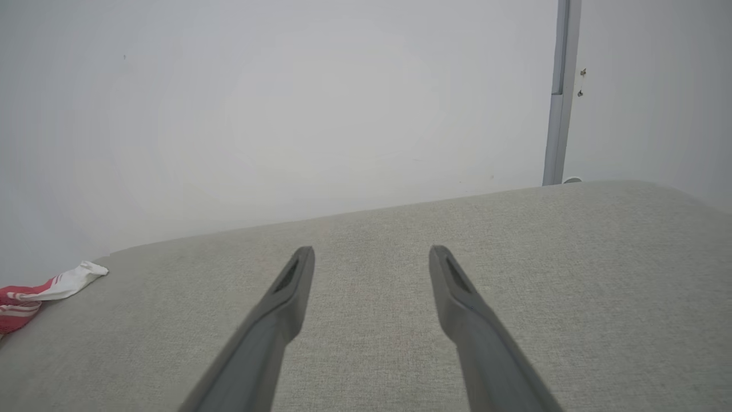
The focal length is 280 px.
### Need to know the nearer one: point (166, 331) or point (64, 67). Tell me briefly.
Of point (64, 67) and point (166, 331), the one nearer the lens is point (166, 331).

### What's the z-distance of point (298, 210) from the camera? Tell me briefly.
The camera is separated from point (298, 210) by 66.2 centimetres.

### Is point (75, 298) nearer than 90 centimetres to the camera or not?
yes

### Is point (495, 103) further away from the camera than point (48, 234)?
no

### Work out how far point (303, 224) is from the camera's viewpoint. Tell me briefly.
Point (303, 224) sits 48.6 centimetres from the camera.

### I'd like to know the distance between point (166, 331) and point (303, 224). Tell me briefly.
The real-world distance between point (166, 331) and point (303, 224) is approximately 23.5 centimetres.

